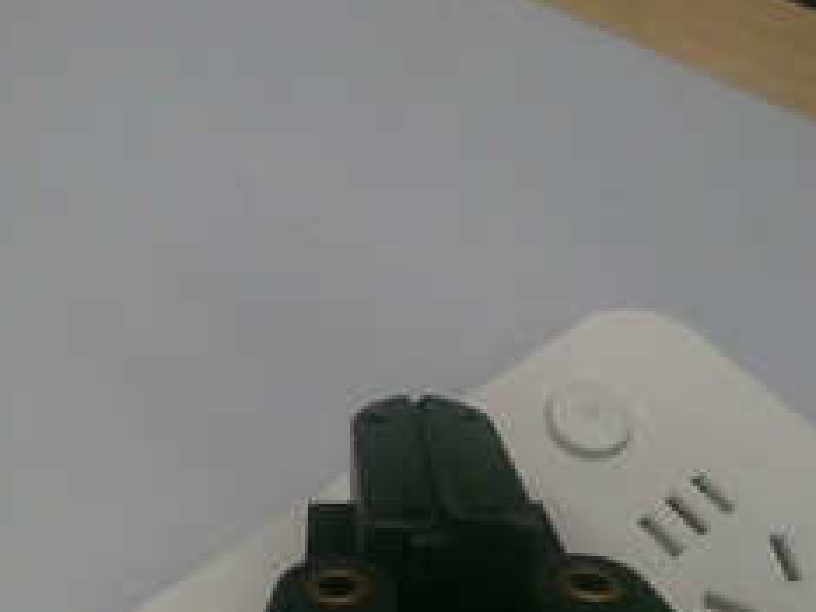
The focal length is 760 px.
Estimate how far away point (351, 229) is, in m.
0.193
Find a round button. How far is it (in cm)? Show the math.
Position in the image: (586, 410)
Opposite edges: (548, 419), (632, 419)
Apparent size = 632 - 548 = 84 px
Physical size ~ 1.5 cm
Depth = focal length * physical size / apparent size = 760 * 1.5 / 84 = 13.6 cm
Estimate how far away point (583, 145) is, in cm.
21.1
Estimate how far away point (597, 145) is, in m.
0.212
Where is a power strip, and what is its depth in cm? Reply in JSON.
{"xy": [684, 477], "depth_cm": 12.4}
